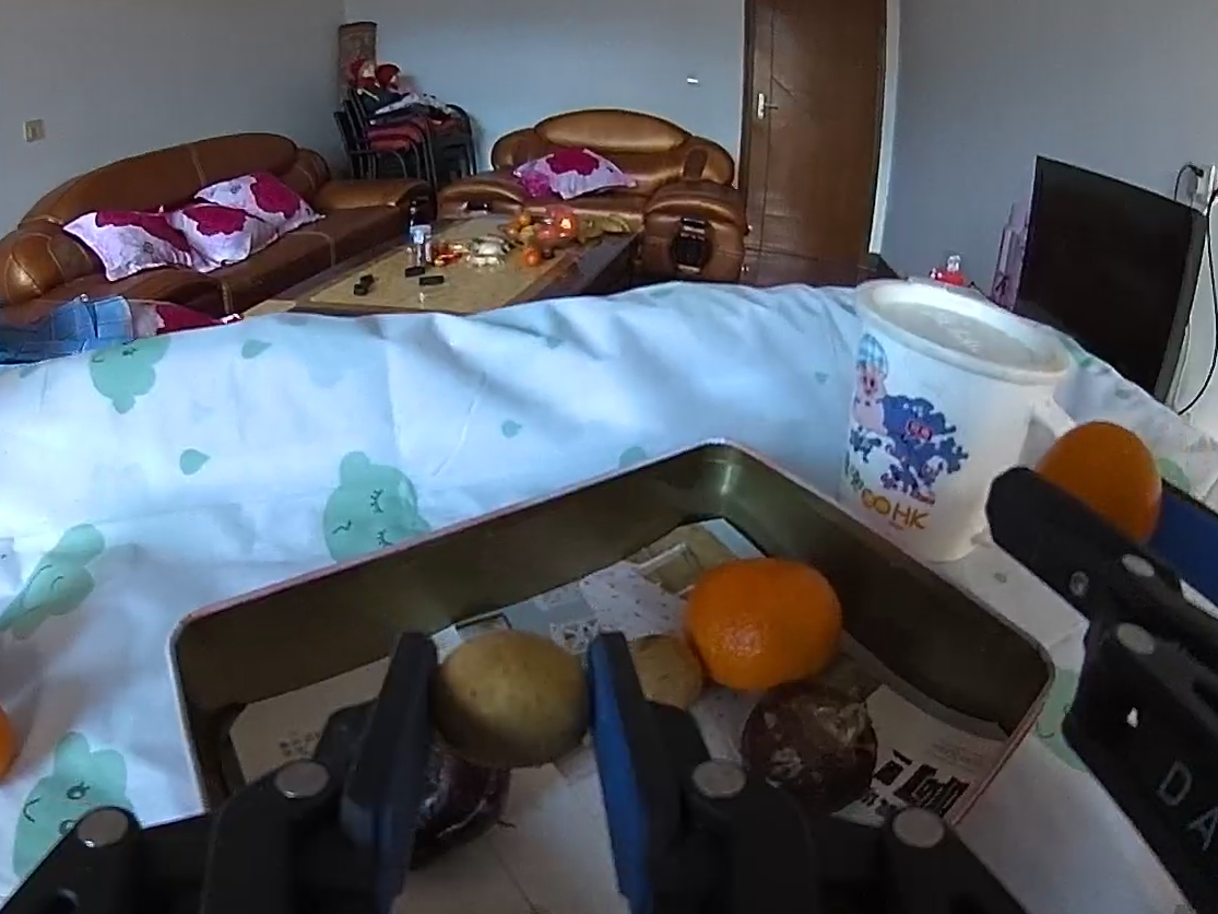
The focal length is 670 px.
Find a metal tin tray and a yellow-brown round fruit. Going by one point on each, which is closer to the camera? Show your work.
Metal tin tray: pixel (271, 642), depth ≈ 18.0 cm
Yellow-brown round fruit: pixel (508, 695), depth ≈ 10.2 cm
Comparison: 10.2 < 18.0
Closer: yellow-brown round fruit
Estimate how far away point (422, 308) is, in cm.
148.8
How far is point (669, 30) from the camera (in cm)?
329.2
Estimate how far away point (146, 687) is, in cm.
19.6
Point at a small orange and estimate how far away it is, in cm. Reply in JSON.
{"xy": [763, 622], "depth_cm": 17.3}
